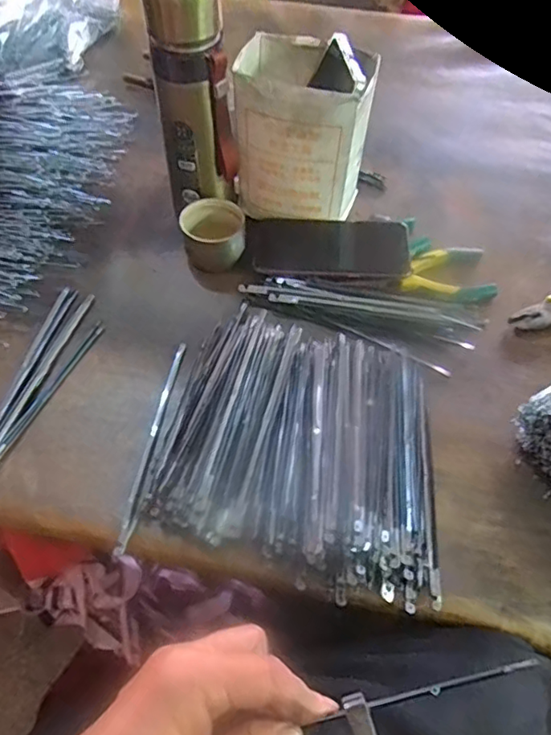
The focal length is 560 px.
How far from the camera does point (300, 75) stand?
559 millimetres

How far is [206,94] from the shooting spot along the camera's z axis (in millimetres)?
506

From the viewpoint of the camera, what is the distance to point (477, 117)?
0.754 meters

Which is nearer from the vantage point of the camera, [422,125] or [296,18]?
[422,125]

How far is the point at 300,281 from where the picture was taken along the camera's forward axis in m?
0.557

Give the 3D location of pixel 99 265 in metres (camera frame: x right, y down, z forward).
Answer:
(-0.182, -0.105, 0.580)

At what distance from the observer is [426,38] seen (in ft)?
2.817

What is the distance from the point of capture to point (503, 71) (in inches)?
31.91

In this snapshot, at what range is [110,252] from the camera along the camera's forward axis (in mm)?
592

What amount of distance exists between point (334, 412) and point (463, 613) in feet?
0.564

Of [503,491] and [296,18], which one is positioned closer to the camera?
[503,491]

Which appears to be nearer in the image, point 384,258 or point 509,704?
point 509,704

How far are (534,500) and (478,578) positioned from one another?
8.3 centimetres

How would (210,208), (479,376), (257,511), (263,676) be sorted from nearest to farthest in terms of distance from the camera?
(263,676) → (257,511) → (479,376) → (210,208)

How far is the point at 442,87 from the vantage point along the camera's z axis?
798mm

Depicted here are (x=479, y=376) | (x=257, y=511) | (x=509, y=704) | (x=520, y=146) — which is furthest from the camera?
(x=520, y=146)

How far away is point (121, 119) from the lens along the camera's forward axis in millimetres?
670

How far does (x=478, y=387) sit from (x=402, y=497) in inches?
5.58

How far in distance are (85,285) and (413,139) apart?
455 millimetres

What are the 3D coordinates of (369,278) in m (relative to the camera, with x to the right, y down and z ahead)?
(0.094, -0.089, 0.563)

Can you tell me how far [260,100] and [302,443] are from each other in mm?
304

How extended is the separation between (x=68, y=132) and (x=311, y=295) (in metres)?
0.316

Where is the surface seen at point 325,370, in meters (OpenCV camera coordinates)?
(0.044, 0.002, 0.486)
